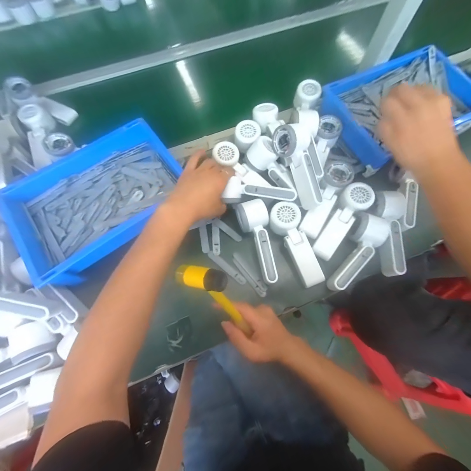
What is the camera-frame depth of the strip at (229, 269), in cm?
44.9
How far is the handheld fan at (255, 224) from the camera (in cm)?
44.3
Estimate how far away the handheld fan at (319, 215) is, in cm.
45.9
